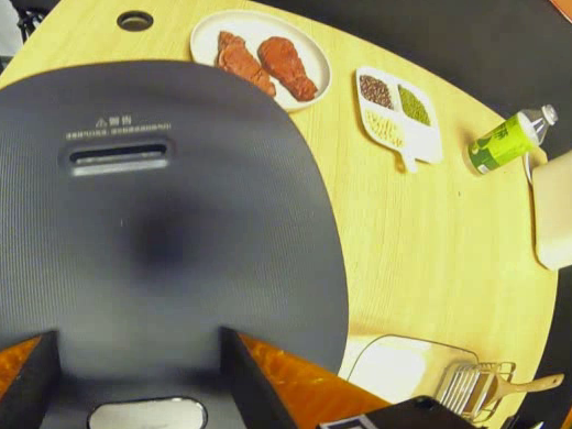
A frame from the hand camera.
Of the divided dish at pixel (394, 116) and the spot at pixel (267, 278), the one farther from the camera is the divided dish at pixel (394, 116).
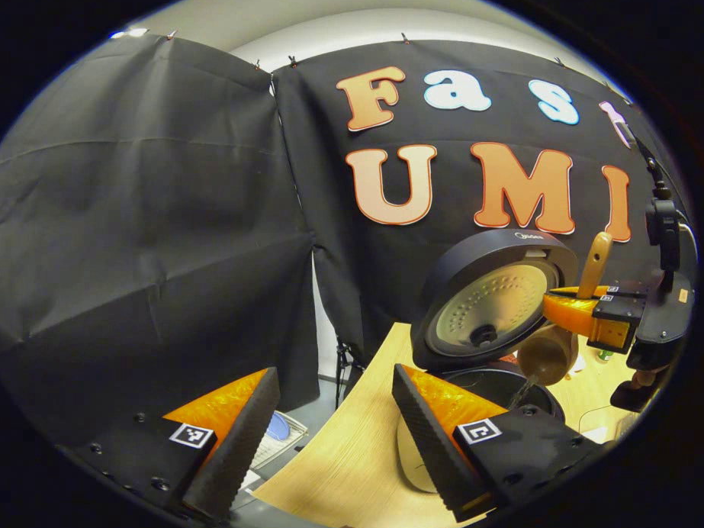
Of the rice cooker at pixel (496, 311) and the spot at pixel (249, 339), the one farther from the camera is the spot at pixel (249, 339).
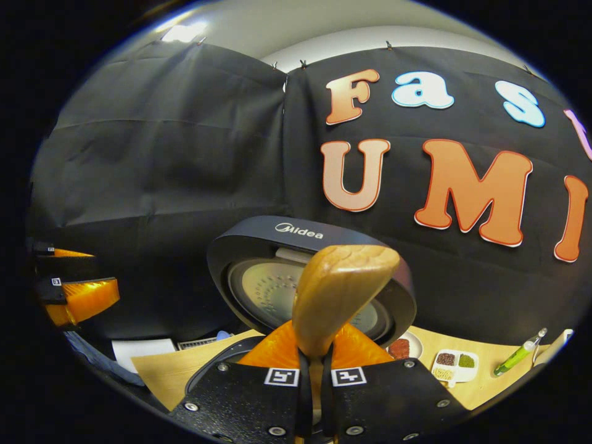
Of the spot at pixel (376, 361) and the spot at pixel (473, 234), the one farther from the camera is the spot at pixel (473, 234).
